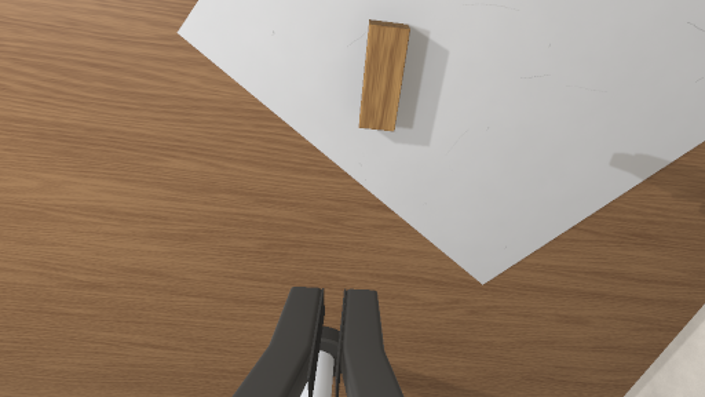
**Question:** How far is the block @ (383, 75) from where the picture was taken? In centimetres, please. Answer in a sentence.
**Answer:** The range from the camera to the block @ (383, 75) is 33.4 cm.

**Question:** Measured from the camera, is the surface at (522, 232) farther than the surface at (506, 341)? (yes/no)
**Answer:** no

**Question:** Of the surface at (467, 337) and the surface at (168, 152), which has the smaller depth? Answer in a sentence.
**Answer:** For the surface at (467, 337) versus the surface at (168, 152), closer to the camera is the surface at (168, 152).

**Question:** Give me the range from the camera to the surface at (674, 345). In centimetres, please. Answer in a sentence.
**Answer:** Measured from the camera, the surface at (674, 345) is 58.6 cm away.

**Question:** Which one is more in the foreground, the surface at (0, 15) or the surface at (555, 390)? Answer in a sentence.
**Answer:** Between the surface at (0, 15) and the surface at (555, 390), the one closer to the camera is the surface at (0, 15).

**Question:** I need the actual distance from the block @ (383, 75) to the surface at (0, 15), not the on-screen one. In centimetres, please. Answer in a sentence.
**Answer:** The distance separating the block @ (383, 75) and the surface at (0, 15) is roughly 31.2 cm.

